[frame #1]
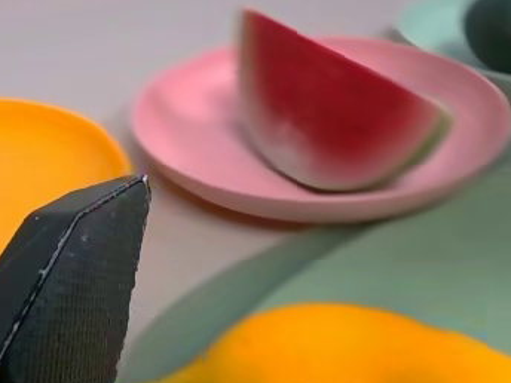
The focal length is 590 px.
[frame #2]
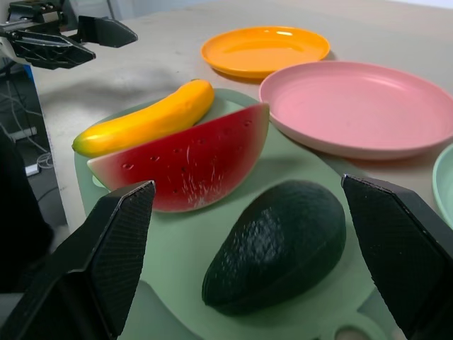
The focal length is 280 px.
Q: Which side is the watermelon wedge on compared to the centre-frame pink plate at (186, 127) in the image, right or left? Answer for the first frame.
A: Right
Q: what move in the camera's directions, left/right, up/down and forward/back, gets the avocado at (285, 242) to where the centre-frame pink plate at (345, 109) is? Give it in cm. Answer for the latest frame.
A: 9.7 centimeters right; 9.5 centimeters up; 16.0 centimeters forward
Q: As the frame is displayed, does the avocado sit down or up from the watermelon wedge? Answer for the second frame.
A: Down
